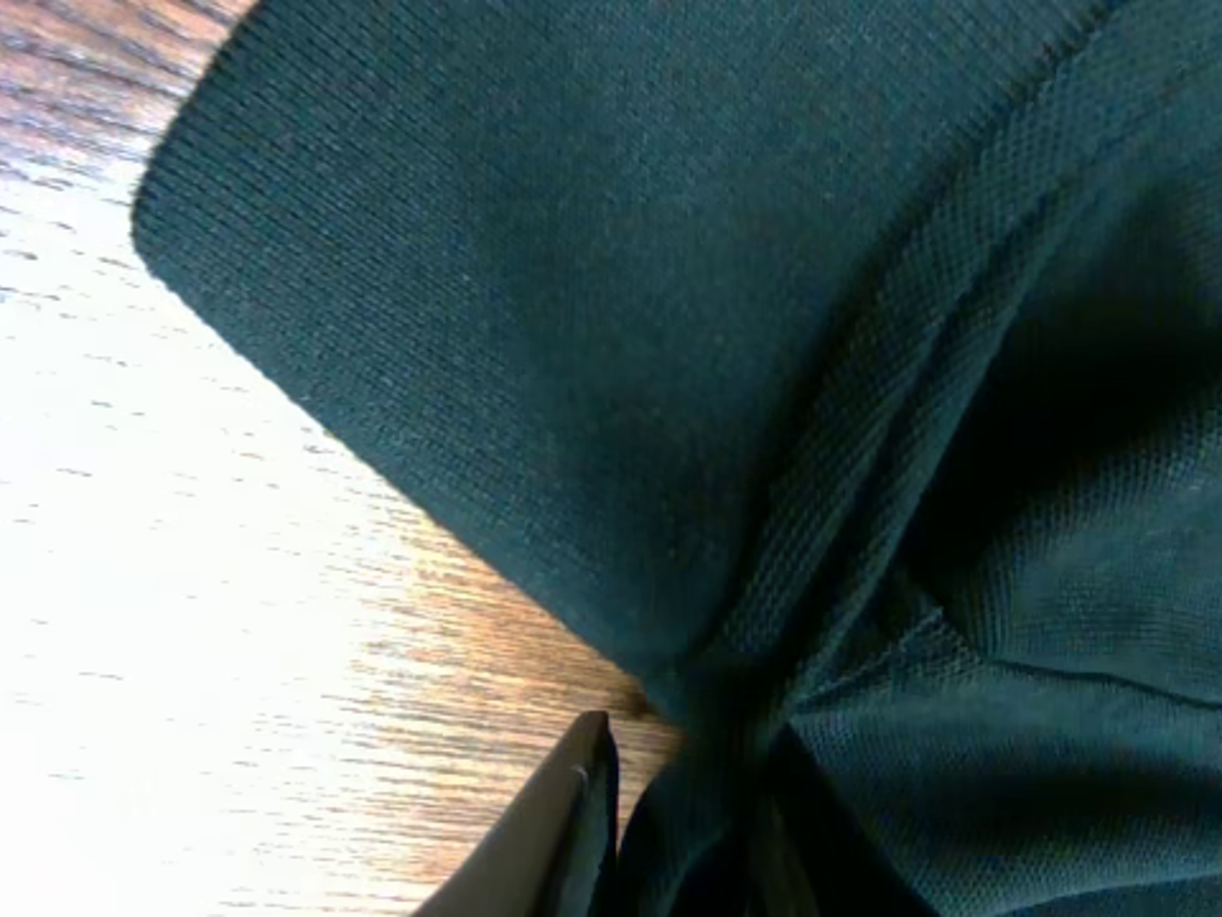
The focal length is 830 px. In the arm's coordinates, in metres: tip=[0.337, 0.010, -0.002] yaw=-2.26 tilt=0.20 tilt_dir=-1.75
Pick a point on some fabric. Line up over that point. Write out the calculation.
Fabric: pixel (910, 334)
Spot straight below the gripper: (680, 753)
Gap right in the image ≈ 0.027 m
Gap up in the image ≈ 0.046 m
Image right, in the arm's axes = (cos(yaw), sin(yaw)) = (cos(-2.26), sin(-2.26)) = (-0.636, -0.772)
Image up, in the arm's axes = (-sin(yaw), cos(yaw)) = (0.772, -0.636)
Move = gap right × image right + gap up × image up = 0.027 × (-0.636, -0.772) + 0.046 × (0.772, -0.636) = (0.018, -0.050) m
New position = tip + move = (0.337, 0.010) + (0.018, -0.050) = (0.355, -0.040) m
Distance to move = √(0.018² + (-0.050)²) = 0.053 m
Lined up already (within 0.02 m)? 0.053 ≥ 0.02, so no
